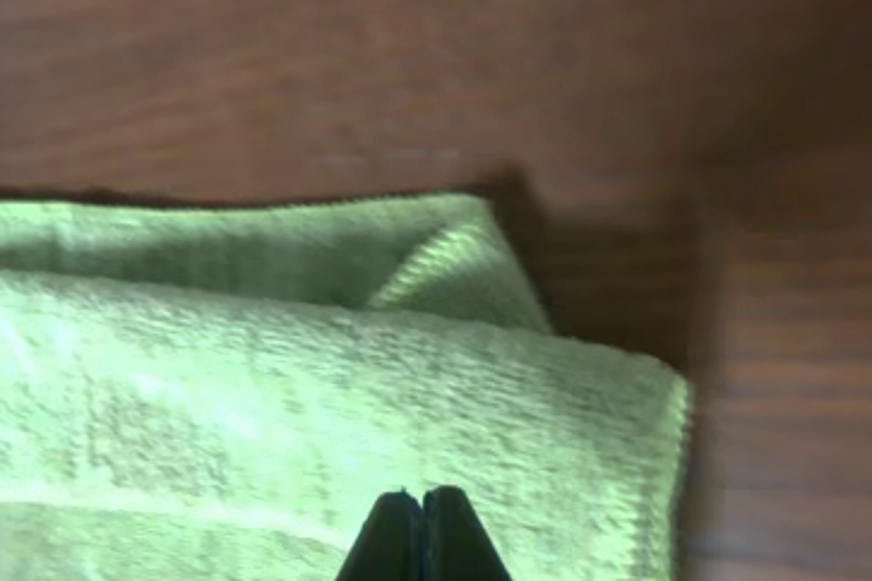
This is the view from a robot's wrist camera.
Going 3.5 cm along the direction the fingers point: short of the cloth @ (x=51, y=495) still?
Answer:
yes
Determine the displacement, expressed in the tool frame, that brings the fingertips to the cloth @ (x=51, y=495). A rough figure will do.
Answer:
9 cm to the left; 6 cm down; 8 cm forward
